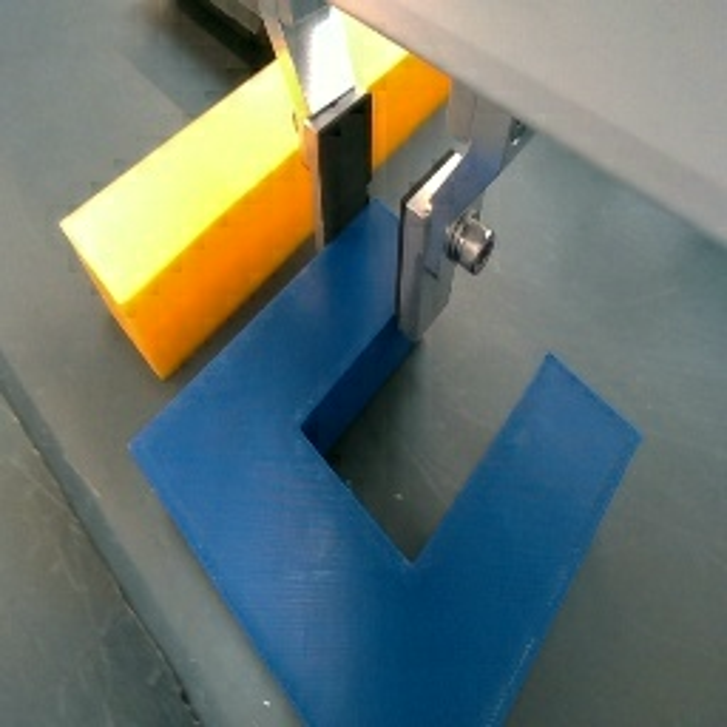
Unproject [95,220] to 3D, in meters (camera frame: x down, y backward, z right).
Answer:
(-0.036, -0.147, -0.087)

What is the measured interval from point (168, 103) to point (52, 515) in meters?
0.170

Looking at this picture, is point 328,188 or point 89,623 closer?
point 89,623

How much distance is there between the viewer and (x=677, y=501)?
0.485ft

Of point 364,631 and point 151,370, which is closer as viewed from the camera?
point 364,631

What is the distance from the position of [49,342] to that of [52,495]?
0.189 ft

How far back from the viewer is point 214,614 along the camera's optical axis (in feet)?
0.437

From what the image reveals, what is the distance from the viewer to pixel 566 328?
17.6cm

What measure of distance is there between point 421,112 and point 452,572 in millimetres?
171

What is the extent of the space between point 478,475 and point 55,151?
228mm

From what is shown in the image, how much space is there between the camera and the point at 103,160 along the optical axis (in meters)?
0.214

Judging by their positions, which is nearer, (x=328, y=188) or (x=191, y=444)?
(x=191, y=444)

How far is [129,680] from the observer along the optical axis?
114 millimetres

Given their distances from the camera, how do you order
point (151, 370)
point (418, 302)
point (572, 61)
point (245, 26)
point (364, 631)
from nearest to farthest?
1. point (572, 61)
2. point (364, 631)
3. point (418, 302)
4. point (151, 370)
5. point (245, 26)

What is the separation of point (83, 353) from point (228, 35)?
17.0cm

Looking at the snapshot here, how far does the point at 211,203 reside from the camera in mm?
151

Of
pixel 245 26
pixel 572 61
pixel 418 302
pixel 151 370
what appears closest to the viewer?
pixel 572 61

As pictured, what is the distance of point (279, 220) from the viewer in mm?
174

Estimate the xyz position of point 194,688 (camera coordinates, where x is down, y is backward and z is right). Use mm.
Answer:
(70, -125, -46)

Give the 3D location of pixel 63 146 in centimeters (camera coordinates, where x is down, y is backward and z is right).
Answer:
(-8.1, -21.9, -14.5)

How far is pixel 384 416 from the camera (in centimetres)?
16.0

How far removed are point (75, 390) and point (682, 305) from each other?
0.792ft

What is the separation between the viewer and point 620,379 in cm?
16.7
